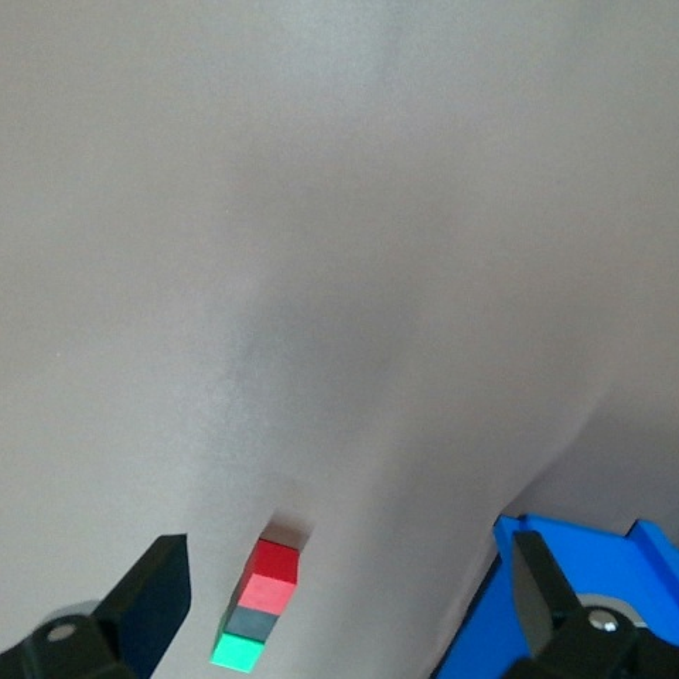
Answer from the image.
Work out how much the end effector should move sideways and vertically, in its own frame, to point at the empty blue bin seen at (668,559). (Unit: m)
right: 0.228 m, down: 0.134 m
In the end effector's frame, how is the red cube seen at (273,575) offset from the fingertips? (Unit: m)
left: 0.071 m, down: 0.142 m, forward: 0.230 m
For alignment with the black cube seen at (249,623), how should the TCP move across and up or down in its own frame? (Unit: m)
left: 0.093 m, down: 0.187 m
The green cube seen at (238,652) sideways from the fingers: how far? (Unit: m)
left: 0.105 m
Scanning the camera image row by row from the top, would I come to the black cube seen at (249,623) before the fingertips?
no
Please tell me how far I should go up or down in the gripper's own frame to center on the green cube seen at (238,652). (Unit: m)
down: 0.217 m
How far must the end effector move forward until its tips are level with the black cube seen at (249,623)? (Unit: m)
about 0.238 m
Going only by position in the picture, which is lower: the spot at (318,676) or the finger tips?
the spot at (318,676)
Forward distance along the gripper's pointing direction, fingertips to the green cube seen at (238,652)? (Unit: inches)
about 9.6 in
